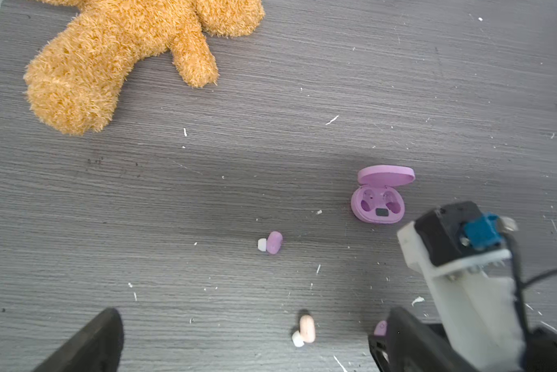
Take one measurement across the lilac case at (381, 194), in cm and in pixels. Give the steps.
Actual size ~ 6.1 cm
Opposite edges: (374, 222), (389, 165)
Size in pixels = sqrt((389 - 374)**2 + (222 - 165)**2) = 59 px
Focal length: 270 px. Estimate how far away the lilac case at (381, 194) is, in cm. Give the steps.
Depth = focal length * actual size / size in pixels = 270 * 6.1 / 59 = 27.9 cm
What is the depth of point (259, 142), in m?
0.332
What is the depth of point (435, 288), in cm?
17.2
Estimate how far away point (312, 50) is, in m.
0.395
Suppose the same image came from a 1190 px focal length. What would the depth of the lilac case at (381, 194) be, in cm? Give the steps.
Depth = focal length * actual size / size in pixels = 1190 * 6.1 / 59 = 123.0 cm
